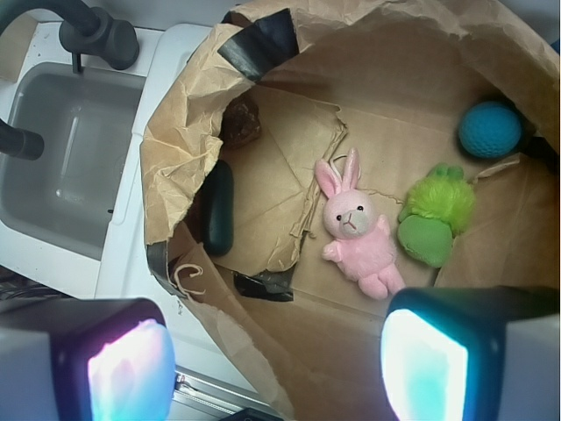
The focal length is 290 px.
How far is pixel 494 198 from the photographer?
215 millimetres

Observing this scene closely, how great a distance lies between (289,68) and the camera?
22.8 cm

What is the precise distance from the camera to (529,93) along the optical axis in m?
0.157

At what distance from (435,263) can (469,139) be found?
0.093 metres

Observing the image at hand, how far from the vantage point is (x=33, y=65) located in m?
0.308

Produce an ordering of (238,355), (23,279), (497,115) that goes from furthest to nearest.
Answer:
(23,279)
(497,115)
(238,355)

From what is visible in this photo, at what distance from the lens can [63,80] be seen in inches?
12.22

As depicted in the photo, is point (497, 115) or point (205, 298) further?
point (497, 115)

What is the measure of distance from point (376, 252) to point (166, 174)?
145 millimetres

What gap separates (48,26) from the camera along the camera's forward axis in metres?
0.306

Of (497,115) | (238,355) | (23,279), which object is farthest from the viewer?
(23,279)

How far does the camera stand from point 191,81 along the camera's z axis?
136 mm

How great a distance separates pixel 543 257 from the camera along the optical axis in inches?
7.76

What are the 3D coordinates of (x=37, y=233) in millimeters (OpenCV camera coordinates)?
(-255, 21, 305)

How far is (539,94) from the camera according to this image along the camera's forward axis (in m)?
0.151

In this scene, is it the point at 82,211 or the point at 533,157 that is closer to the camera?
the point at 533,157

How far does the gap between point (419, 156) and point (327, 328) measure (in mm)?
155

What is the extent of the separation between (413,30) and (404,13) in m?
0.022

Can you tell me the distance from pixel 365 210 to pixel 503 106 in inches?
4.74

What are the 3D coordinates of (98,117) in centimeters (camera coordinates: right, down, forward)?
(-20.7, -12.0, 34.6)

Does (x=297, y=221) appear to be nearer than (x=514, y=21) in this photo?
No

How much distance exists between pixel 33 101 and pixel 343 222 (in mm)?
375

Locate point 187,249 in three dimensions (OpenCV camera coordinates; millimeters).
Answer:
(-39, 17, 142)
